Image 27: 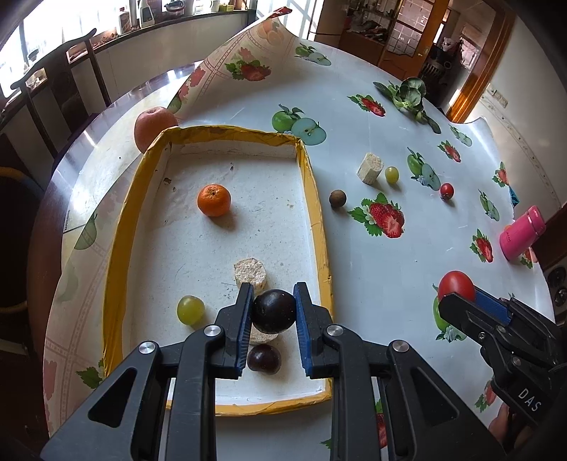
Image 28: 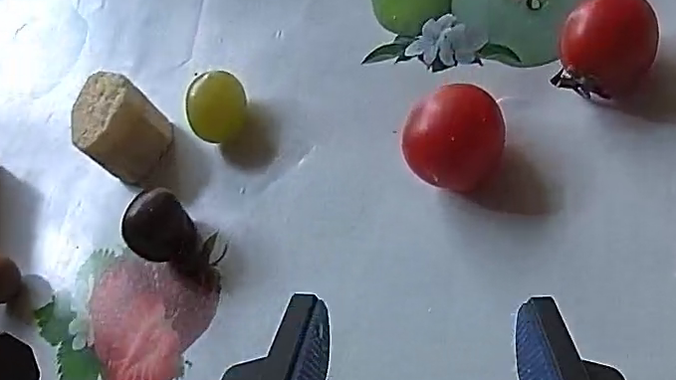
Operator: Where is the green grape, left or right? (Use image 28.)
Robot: left
